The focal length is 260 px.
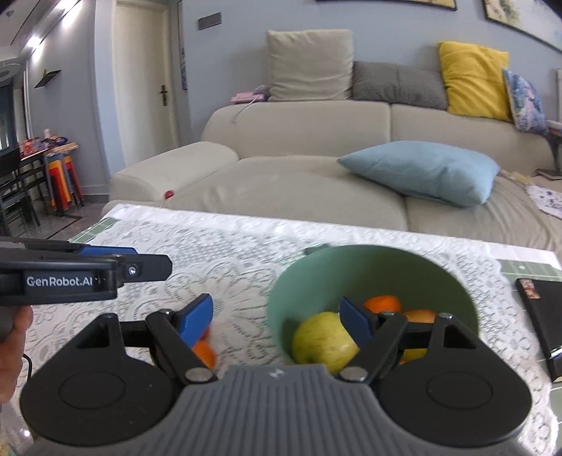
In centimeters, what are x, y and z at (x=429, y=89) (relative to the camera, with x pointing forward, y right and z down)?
(94.7, 72.2, -69.4)

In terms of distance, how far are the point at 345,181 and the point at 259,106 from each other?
2.583 feet

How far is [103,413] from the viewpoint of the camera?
0.119 feet

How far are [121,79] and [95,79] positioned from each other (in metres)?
0.335

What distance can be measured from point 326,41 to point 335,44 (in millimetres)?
51

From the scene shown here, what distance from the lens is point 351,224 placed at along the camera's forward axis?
1.803 ft

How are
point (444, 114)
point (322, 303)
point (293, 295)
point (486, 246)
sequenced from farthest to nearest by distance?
1. point (444, 114)
2. point (486, 246)
3. point (322, 303)
4. point (293, 295)

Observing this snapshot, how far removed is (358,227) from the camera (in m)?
0.509

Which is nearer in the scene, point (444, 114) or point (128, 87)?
point (444, 114)

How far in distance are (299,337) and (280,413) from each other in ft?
0.614

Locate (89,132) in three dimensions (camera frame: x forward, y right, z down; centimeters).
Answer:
(186.8, -175.7, -97.3)

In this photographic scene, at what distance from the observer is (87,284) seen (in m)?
0.097

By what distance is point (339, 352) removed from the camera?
20.4 centimetres

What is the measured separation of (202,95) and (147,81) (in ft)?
4.636

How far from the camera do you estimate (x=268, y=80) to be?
1.295 metres

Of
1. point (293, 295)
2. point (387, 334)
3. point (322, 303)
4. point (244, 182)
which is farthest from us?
point (244, 182)

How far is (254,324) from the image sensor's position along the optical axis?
306mm

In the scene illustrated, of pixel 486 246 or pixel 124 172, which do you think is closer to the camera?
pixel 486 246

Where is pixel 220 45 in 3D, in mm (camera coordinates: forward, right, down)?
(1271, -343, -1166)

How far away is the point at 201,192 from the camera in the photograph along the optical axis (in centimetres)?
77.3

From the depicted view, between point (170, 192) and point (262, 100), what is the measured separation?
780 millimetres

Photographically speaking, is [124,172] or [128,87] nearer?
[124,172]

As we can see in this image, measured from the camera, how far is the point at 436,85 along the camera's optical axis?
939 mm
